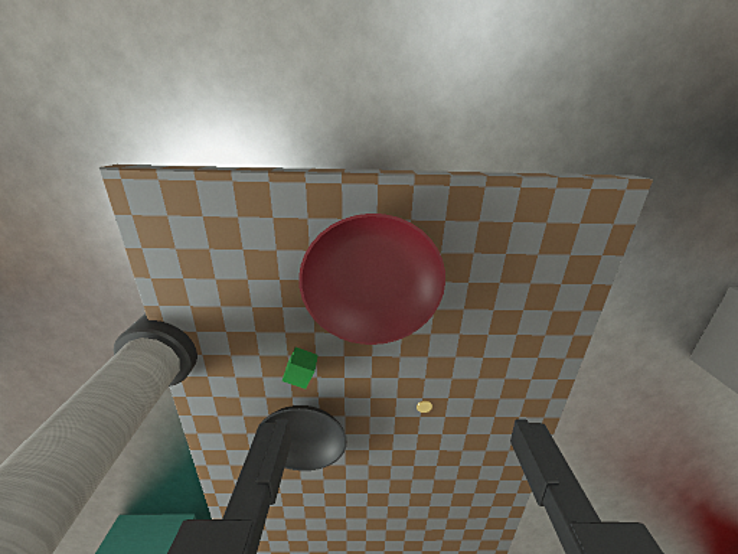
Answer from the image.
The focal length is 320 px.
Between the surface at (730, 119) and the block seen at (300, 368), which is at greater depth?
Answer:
the surface at (730, 119)
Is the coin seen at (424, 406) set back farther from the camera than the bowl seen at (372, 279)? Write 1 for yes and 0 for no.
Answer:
1
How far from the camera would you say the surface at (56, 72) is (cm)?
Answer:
93 cm
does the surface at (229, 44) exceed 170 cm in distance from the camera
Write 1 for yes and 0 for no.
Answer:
0
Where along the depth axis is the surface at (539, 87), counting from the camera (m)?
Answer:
0.96 m
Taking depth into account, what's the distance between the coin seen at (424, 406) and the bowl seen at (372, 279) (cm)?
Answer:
21 cm
